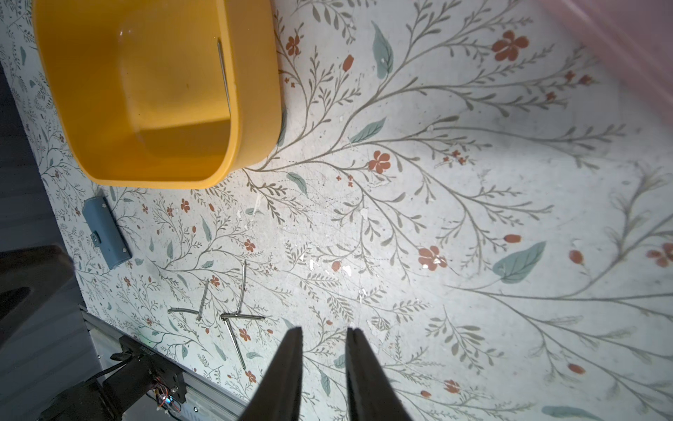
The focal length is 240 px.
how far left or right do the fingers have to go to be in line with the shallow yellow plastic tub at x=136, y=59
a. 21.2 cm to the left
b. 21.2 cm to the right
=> a
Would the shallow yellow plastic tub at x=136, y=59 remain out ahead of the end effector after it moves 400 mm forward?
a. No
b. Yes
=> a
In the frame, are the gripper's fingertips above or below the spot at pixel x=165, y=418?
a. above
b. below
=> a
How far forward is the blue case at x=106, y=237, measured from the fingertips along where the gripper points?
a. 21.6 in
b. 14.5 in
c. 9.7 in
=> c
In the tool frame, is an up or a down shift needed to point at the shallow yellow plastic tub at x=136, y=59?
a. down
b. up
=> b
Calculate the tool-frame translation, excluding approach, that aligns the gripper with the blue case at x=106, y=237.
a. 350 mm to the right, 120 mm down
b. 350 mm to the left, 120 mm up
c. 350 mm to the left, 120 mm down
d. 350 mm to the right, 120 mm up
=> c
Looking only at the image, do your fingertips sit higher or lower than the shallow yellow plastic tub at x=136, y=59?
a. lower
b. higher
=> a
